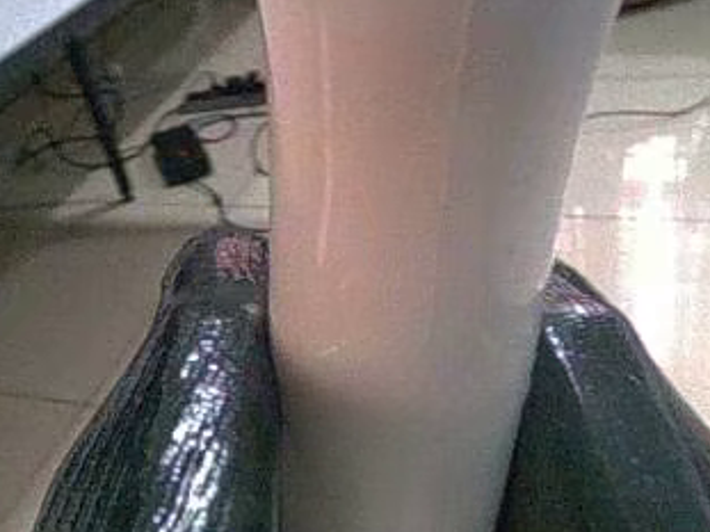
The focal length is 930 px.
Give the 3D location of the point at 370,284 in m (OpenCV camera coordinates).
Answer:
(0.001, 0.001, 0.062)

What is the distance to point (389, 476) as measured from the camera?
72mm

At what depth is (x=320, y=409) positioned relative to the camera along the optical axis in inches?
2.78

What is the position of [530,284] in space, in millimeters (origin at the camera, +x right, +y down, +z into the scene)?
(12, 1, 65)

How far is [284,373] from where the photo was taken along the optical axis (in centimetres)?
7.3

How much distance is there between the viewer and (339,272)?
0.205ft

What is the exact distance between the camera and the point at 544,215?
0.063 metres

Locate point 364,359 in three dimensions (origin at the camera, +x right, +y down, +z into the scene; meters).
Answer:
(0.001, 0.006, 0.066)

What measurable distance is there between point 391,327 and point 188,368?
0.052 ft

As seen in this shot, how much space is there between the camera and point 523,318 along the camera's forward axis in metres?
0.067

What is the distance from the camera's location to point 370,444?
0.071 m

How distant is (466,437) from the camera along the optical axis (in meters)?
0.071

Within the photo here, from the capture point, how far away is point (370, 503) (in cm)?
7.4

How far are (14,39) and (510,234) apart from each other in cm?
57.9

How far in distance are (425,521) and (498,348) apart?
0.018 metres
